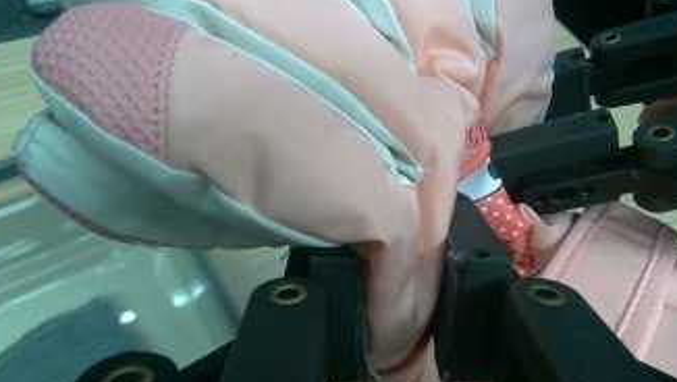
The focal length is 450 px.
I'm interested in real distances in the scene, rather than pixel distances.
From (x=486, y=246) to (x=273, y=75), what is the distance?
0.045 m

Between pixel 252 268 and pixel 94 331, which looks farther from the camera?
pixel 252 268

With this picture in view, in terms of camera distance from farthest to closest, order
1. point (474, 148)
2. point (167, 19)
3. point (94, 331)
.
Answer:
point (94, 331) > point (474, 148) > point (167, 19)

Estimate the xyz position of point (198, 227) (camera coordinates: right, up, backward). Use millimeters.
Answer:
(-24, -6, -78)

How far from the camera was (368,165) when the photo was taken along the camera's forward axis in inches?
2.92

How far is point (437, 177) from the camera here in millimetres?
80

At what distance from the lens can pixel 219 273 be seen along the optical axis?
0.308 m

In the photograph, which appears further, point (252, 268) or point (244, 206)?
point (252, 268)

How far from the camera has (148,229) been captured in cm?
7.7

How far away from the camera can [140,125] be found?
0.064 metres

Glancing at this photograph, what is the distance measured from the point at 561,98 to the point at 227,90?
0.329ft

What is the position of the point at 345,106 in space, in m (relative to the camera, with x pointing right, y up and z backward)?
(0.001, 0.014, -0.074)

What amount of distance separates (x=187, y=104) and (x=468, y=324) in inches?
2.22

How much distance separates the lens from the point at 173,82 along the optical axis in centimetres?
6.4

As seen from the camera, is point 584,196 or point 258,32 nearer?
point 258,32

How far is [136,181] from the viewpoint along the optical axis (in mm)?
70

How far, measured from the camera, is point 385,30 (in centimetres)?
8.0

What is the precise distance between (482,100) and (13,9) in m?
1.445

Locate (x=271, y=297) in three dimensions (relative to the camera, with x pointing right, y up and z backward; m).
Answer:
(-0.010, -0.017, -0.069)

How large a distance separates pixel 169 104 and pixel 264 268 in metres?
0.261

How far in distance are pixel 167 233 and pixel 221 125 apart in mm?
24

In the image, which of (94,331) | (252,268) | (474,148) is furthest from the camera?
(252,268)

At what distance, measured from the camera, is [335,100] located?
7.3 centimetres
